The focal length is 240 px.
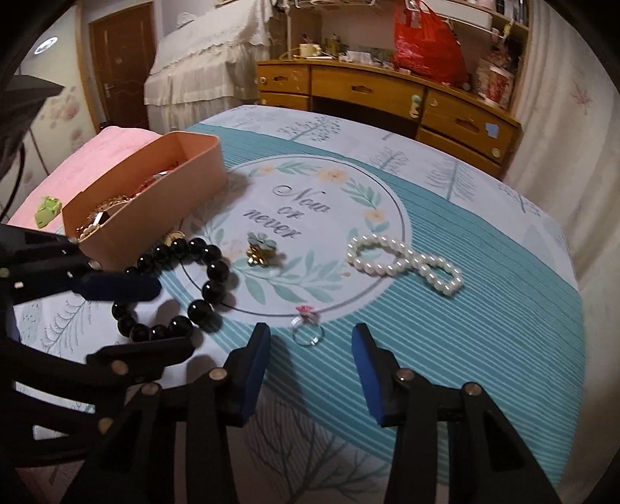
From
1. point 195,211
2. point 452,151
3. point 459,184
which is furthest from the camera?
point 452,151

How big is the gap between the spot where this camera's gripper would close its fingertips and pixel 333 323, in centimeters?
1.3

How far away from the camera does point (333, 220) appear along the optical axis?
0.184m

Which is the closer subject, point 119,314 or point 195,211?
point 119,314

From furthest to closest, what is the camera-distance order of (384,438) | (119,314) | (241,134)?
(241,134)
(119,314)
(384,438)

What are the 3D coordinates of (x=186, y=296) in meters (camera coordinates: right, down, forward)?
(-0.083, 0.019, 0.142)

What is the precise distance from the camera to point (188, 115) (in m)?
1.200

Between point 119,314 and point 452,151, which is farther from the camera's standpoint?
point 452,151

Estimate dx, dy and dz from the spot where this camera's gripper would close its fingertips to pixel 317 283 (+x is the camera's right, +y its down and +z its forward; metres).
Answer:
(0.003, -0.026, 0.020)

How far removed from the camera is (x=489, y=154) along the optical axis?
56.9 centimetres

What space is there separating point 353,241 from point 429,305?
0.068 meters

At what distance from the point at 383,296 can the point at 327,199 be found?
0.333 feet

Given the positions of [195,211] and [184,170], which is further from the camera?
[195,211]

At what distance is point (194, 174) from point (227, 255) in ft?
0.272

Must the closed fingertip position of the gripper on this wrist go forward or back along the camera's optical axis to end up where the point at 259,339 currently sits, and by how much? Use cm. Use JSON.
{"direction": "back", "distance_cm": 2.8}

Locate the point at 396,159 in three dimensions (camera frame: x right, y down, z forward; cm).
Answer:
(10.5, -13.2, 25.6)

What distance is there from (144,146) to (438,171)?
0.362 metres

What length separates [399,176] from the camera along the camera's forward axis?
0.755 feet

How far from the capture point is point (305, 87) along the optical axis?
0.822m

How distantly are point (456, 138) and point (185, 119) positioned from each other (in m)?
1.611

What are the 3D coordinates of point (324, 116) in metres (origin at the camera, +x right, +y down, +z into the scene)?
(0.024, -0.257, 0.345)

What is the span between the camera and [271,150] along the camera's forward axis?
26.4cm

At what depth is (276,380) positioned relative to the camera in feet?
0.370

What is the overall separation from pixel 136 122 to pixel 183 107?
6.047 feet

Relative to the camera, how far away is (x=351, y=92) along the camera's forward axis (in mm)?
735

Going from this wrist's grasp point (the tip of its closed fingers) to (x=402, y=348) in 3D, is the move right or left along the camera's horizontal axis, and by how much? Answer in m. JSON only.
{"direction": "right", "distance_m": 0.051}

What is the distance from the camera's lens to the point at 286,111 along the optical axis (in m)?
0.371
